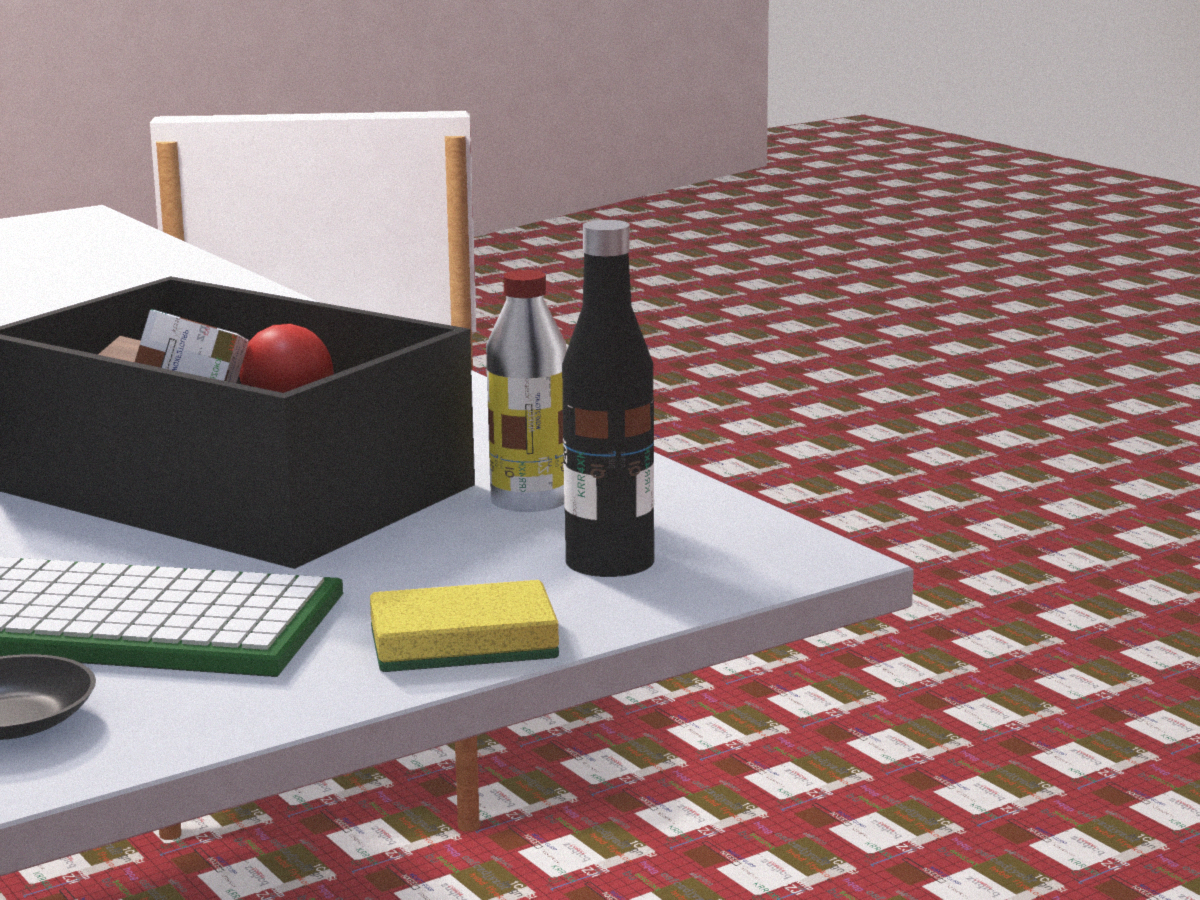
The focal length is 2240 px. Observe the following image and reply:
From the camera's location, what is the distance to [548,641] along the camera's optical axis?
135.1cm

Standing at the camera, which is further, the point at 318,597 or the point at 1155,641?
the point at 1155,641

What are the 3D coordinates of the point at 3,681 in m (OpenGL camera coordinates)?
(-0.350, -0.136, -1.312)

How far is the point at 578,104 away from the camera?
244.28 inches

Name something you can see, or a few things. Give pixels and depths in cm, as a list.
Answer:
- bottle [608,418]: 144.6 cm
- sponge [463,625]: 134.3 cm

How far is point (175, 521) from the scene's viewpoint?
1.556 metres

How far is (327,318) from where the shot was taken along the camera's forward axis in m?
1.686

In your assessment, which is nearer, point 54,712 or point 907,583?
point 54,712

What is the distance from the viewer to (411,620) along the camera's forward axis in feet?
4.435

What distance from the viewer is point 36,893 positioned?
2.716 m

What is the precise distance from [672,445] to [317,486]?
282.8cm

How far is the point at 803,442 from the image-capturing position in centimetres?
432.3

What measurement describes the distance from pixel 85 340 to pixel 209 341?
16.9cm

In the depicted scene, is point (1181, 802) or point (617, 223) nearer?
point (617, 223)

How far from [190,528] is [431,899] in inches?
48.95

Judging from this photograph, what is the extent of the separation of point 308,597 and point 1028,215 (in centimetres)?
501.4

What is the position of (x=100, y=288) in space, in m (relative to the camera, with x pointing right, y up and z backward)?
(-0.498, 0.161, -2.232)

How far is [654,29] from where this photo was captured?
6371mm
